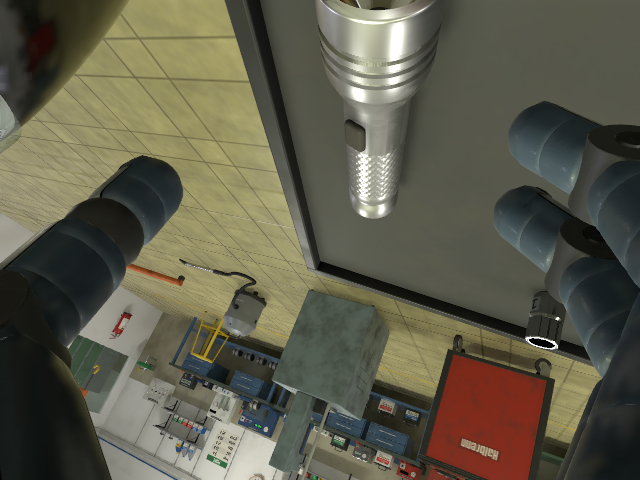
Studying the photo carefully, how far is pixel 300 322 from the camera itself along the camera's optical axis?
3800 mm

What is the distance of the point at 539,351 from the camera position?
126.18 inches

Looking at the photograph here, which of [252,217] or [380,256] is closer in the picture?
[380,256]

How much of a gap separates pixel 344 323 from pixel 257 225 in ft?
3.689

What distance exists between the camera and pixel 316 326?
3.738 meters

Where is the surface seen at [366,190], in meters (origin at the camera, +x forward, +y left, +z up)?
(0.260, -0.026, 0.027)

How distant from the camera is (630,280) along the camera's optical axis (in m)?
0.092

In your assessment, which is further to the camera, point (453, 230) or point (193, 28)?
point (193, 28)

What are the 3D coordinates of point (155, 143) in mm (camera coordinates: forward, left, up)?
(2571, 902, 529)

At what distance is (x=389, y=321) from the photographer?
12.866ft

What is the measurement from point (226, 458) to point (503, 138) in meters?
8.150

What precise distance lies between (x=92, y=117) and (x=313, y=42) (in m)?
2.731

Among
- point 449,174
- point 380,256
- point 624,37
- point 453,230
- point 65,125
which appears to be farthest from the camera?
point 65,125

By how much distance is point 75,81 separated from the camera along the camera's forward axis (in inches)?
90.16

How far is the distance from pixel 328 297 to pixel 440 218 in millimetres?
3546

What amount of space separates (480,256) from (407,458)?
6.364 metres

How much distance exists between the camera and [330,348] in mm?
3610

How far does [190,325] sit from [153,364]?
1.367 metres

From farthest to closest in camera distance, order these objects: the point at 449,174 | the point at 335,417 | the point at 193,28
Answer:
the point at 335,417
the point at 193,28
the point at 449,174

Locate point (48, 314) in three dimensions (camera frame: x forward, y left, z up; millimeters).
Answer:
(86, 50, -14)

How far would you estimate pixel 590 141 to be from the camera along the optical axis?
0.092m

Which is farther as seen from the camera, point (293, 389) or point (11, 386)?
point (293, 389)

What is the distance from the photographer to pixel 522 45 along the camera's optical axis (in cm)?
18.1
